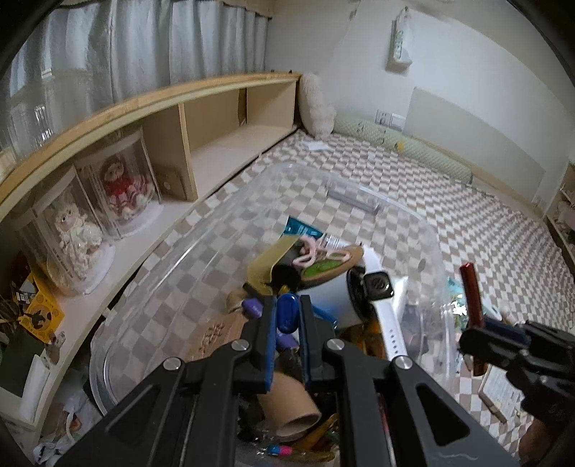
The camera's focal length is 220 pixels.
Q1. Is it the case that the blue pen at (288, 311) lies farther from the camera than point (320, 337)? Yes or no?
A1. yes

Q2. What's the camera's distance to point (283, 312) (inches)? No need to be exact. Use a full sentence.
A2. In camera coordinates, point (283, 312) has a depth of 4 in.

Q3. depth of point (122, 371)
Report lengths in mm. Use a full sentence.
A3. The camera sees point (122, 371) at a depth of 243 mm.

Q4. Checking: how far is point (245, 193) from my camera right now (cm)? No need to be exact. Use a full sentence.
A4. Measured from the camera, point (245, 193) is 25 cm away.

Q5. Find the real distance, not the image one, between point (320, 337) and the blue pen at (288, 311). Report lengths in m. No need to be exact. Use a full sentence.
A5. Taking depth into account, point (320, 337) and the blue pen at (288, 311) are 0.03 m apart.

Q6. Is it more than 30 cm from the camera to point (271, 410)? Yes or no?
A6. no

